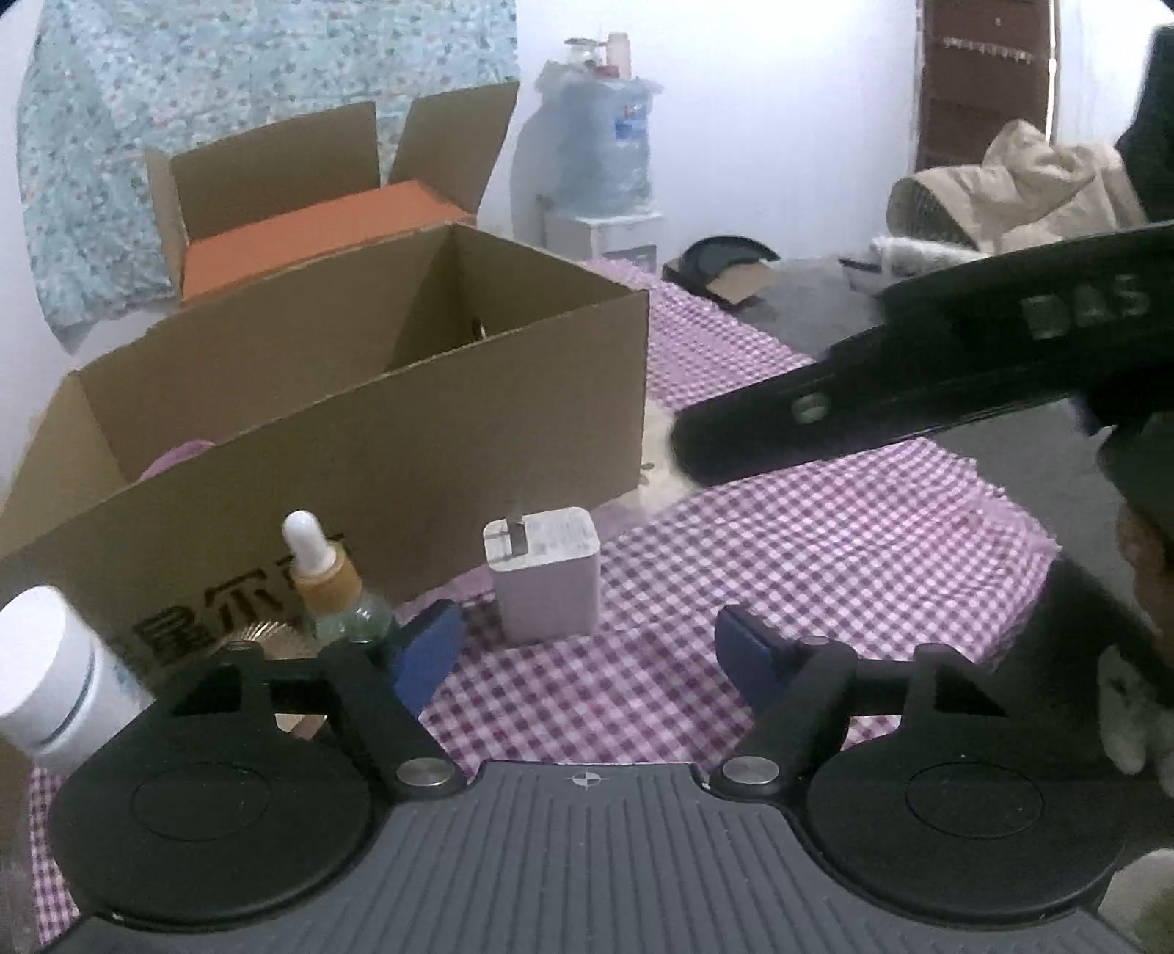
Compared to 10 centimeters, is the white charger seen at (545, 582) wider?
Nope
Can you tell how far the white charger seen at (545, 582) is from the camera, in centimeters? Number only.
20.6
